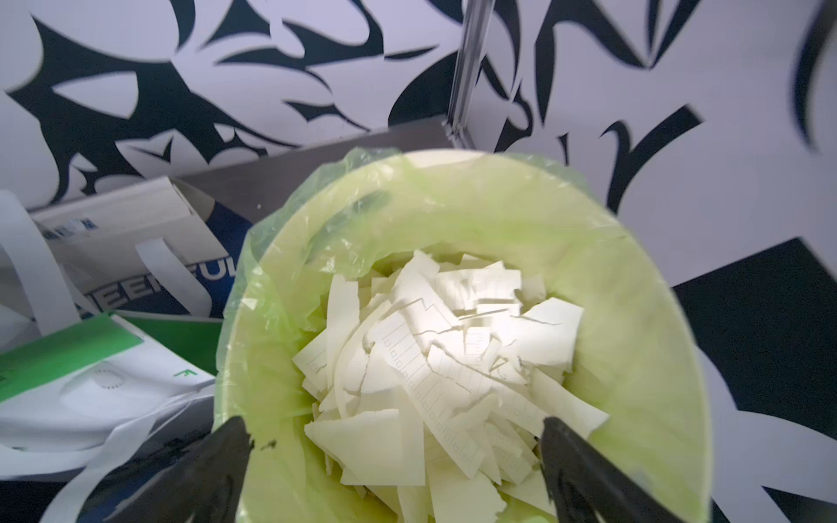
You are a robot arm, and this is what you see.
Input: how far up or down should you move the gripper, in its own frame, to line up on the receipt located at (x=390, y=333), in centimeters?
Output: It's 6.5 centimeters down in the gripper's frame.
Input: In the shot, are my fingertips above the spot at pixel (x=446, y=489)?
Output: Yes.
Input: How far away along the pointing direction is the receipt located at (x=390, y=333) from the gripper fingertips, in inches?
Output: It's 5.0 inches.
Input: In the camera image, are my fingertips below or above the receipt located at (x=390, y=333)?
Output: In the camera image, the fingertips are below the receipt located at (x=390, y=333).
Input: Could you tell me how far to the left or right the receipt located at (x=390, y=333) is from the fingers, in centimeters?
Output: It's 1.2 centimeters to the left.
